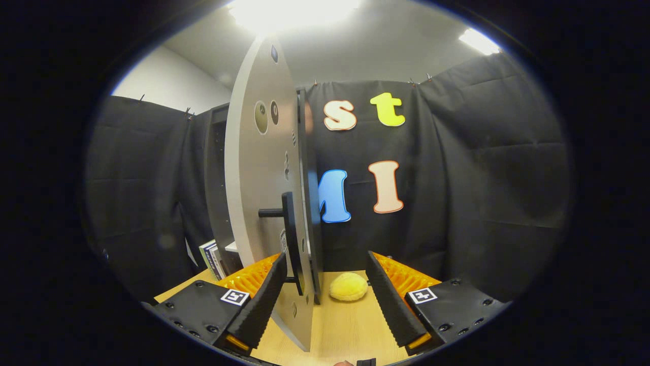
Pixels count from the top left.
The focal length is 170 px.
Camera-to-point (454,142) range? Use a full sentence. -> Seen from the camera, point (454,142) lies at a depth of 24.4 inches.
What's the depth of point (446,283) in this frame? Use a full sentence. -> Point (446,283) lies at roughly 2.7 inches from the camera.
What's the 3D distance point (363,111) to the yellow shoe near (348,286)? Use a full sentence. -> The actual distance between point (363,111) and the yellow shoe near (348,286) is close to 38.0 inches.
Point (368,205) from point (317,306), distance? Use a full sentence. -> From point (368,205) to point (317,306) it is 23.0 inches.
